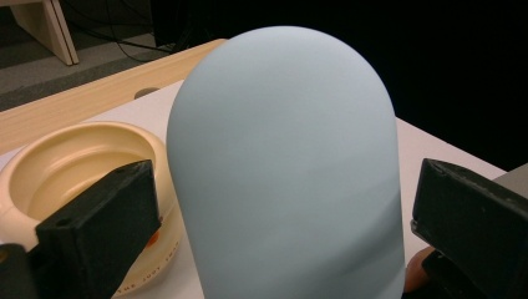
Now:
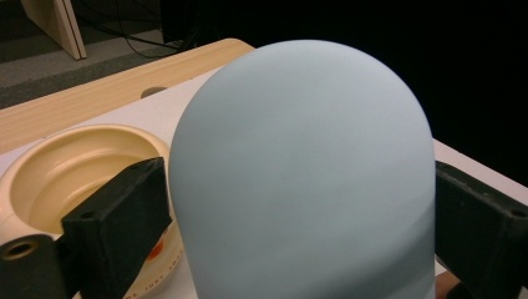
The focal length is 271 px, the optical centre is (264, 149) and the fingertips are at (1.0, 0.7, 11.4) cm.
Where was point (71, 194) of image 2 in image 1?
[69, 190]
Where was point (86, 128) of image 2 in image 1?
[81, 126]
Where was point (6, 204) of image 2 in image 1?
[6, 198]
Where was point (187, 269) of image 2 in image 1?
[189, 255]
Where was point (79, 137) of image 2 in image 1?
[74, 135]
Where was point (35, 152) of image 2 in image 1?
[31, 149]
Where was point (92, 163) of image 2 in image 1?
[89, 160]
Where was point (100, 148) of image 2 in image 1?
[96, 145]
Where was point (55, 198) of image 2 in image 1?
[53, 193]
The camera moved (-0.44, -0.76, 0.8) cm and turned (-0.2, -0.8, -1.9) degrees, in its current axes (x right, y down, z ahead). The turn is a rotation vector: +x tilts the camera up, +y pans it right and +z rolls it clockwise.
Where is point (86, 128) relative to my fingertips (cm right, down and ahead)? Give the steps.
Same point in image 1: (81, 126)
Lens distortion: small
Corrected for the turn = (81, 126) rotated by (0.2, 0.8, 1.9) degrees = (87, 119)
Shift in y = 119 - 128 = -9 px, too small to triangulate
Estimated depth ~ 18.6 cm
Right of the camera = (x - centre x) * depth / focal length = (86 - 264) * 18.6 / 271 = -12.2 cm
Down from the camera = (y - centre y) * depth / focal length = (128 - 149) * 18.6 / 271 = -1.4 cm
From the fingertips = (right, down, depth) - fingertips = (-12.2, -1.4, 18.6) - (1.0, 0.7, 11.4) = (-13.2, -2.1, 7.2) cm
Is that point where the fingertips would close? no
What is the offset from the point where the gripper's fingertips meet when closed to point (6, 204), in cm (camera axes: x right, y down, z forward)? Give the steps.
Same point in image 1: (6, 198)
Lens distortion: small
Corrected for the turn = (6, 198) rotated by (0.2, 0.8, 1.9) degrees = (12, 188)
Shift in y = 188 - 204 = -16 px
Pixels from centre = 188 - 149 = 39 px
Depth = (focal length * move down - pixels from centre * move ahead) / shift = (271 * (-0.76) - 39 * 0.8) / (-16) = (-205.96 - 31.2) / (-16) = -237.16 / (-16) = 14.8 cm
Right of the camera = (x - centre x) * depth / focal length = (6 - 264) * 14.8 / 271 = -14.1 cm
Down from the camera = (y - centre y) * depth / focal length = (204 - 149) * 14.8 / 271 = 3.0 cm
From the fingertips = (right, down, depth) - fingertips = (-14.1, 3.0, 14.8) - (1.0, 0.7, 11.4) = (-15.1, 2.3, 3.4) cm
Is that point where the fingertips would close? no
